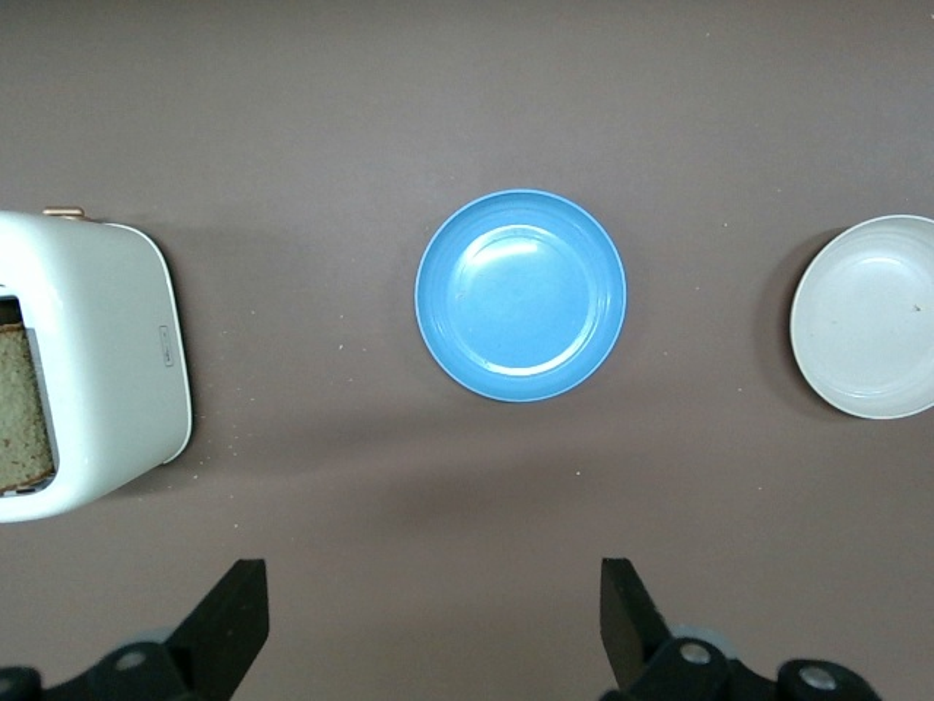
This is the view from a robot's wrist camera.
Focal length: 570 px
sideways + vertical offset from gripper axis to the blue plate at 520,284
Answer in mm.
right: 56 mm / up: 98 mm

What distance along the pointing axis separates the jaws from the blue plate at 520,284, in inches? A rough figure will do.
15 in

